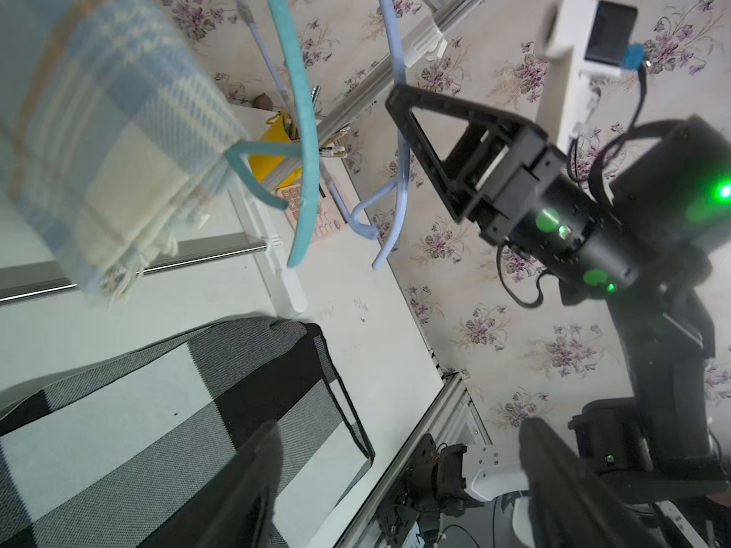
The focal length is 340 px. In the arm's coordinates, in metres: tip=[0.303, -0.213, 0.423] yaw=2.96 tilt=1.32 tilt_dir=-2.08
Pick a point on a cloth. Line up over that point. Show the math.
Cloth: pixel (110, 446)
Where the gripper would land: (37, 505)
Offset right in the picture ≈ 0.032 m
Offset up in the picture ≈ 0.047 m
Picture right, in the arm's axes = (cos(yaw), sin(yaw)) = (cos(2.96), sin(2.96)) = (-0.984, 0.181)
Picture up, in the arm's axes = (-sin(yaw), cos(yaw)) = (-0.181, -0.984)
Move = offset right × picture right + offset up × picture up = 0.032 × (-0.984, 0.181) + 0.047 × (-0.181, -0.984) = (-0.040, -0.040) m
Target = tip + move = (0.303, -0.213) + (-0.040, -0.040) = (0.263, -0.253) m
Length of the move = √((-0.040)² + (-0.040)²) = 0.057 m
Lined up before moving (within 0.02 m)? 0.057 ≥ 0.02, so no
